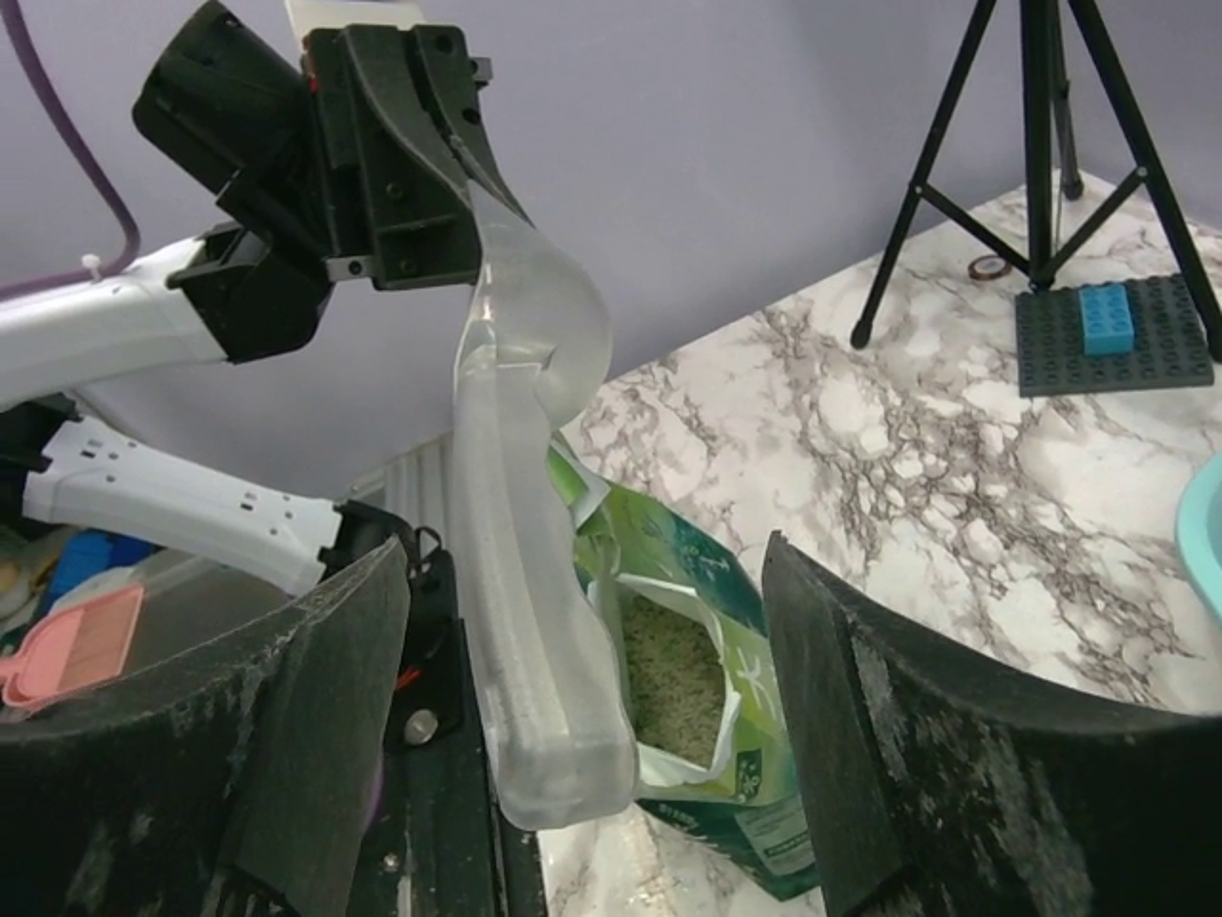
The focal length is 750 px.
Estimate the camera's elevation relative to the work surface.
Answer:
Approximately 478 millimeters.
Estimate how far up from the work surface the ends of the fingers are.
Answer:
Approximately 371 millimeters.
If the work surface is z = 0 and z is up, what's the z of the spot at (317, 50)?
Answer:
Approximately 444 millimeters.
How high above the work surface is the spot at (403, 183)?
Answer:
Approximately 393 millimeters.
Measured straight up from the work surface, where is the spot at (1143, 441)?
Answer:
Approximately 0 millimeters.
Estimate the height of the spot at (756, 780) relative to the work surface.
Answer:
Approximately 163 millimeters.
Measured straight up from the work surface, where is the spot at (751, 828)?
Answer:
Approximately 72 millimeters.
